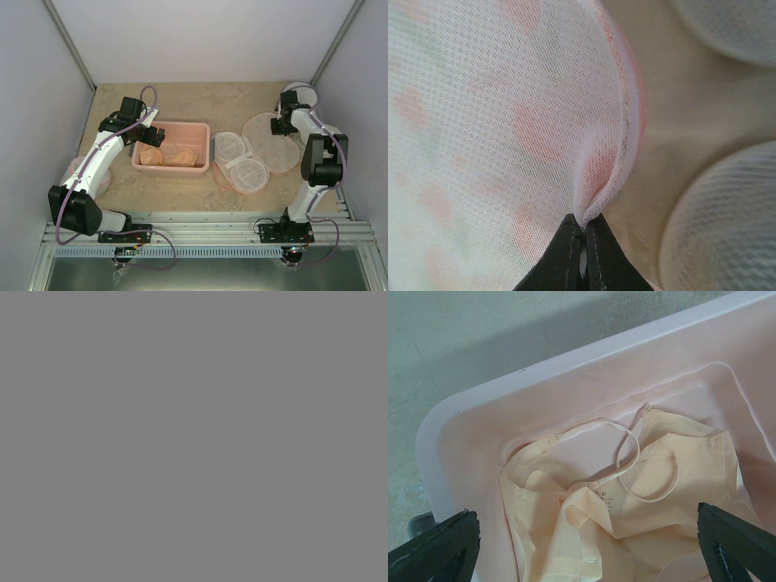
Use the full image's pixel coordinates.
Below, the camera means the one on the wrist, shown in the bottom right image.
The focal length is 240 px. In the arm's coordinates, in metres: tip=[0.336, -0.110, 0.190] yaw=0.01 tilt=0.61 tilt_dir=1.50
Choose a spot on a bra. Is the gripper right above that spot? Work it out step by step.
Bra: pixel (661, 473)
Going straight down, the gripper lands at: (579, 494)
Error right in the image ~ 0.092 m
Error up in the image ~ 0.019 m
Image right, in the arm's axes = (cos(yaw), sin(yaw)) = (cos(0.01), sin(0.01)) = (1.000, 0.010)
Image up, in the arm's axes = (-sin(yaw), cos(yaw)) = (-0.010, 1.000)
Move = error right * image right + error up * image up = 0.092 * (1.000, 0.010) + 0.019 * (-0.010, 1.000) = (0.092, 0.020) m
Target = tip + move = (0.336, -0.110) + (0.092, 0.020) = (0.428, -0.090) m
Distance to move = sqrt(0.092**2 + 0.020**2) = 0.094 m
Lined up (within 0.02 m)? 0.094 >= 0.02, so no
